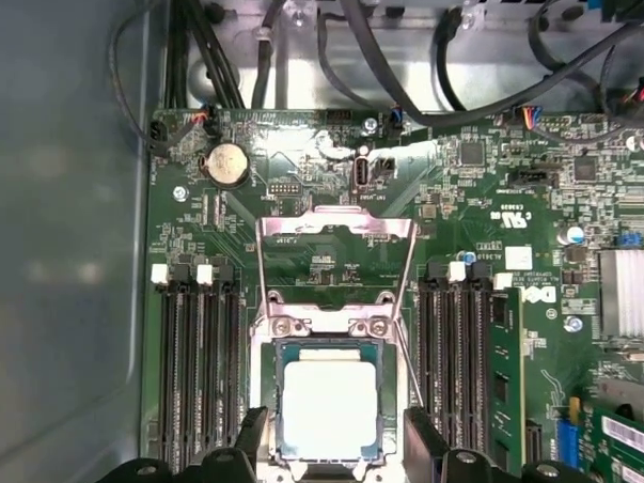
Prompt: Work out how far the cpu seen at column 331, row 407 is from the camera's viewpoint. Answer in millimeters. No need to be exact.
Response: Judging by eye, the cpu seen at column 331, row 407 is 196 mm from the camera.

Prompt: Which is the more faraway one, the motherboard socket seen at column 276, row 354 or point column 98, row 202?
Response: When the motherboard socket seen at column 276, row 354 and point column 98, row 202 are compared by camera distance, the farther is the motherboard socket seen at column 276, row 354.

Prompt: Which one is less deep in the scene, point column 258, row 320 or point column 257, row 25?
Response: Between point column 258, row 320 and point column 257, row 25, the one closer to the camera is point column 258, row 320.

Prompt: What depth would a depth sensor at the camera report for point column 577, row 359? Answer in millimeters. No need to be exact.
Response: Along the camera's viewing axis, point column 577, row 359 is 210 mm out.

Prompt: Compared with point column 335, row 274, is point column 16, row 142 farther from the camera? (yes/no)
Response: No

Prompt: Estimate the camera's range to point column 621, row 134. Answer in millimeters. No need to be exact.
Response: The depth at point column 621, row 134 is 221 mm.

